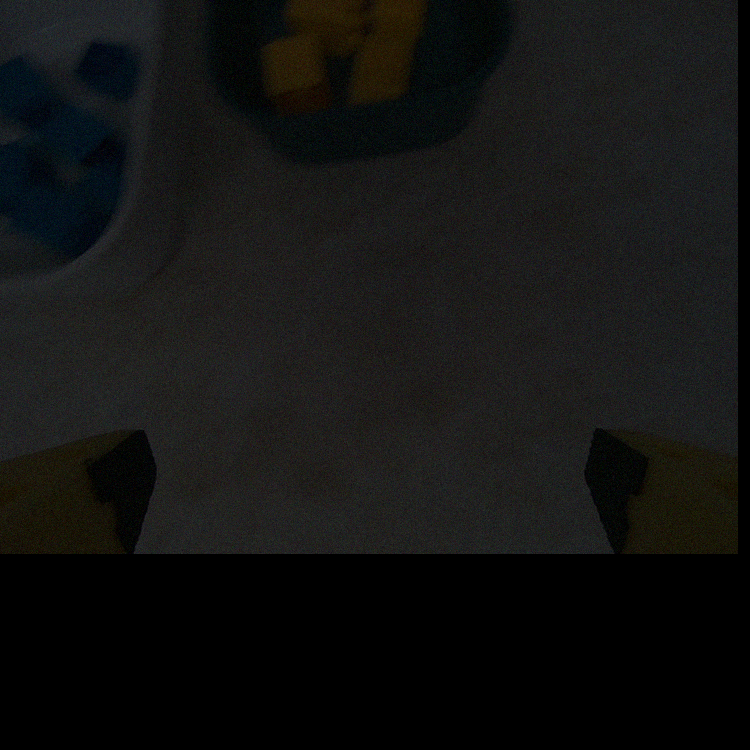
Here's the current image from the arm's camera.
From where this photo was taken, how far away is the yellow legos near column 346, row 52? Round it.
0.30 m

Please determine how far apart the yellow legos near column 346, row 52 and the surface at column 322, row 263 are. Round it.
0.15 m

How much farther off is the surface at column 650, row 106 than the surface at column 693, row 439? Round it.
0.06 m

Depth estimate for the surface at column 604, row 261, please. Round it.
0.25 m

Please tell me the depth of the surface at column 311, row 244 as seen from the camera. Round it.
0.27 m

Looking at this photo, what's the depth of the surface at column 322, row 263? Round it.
0.27 m

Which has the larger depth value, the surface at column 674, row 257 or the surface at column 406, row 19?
the surface at column 406, row 19

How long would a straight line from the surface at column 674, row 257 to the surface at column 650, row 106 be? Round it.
0.10 m

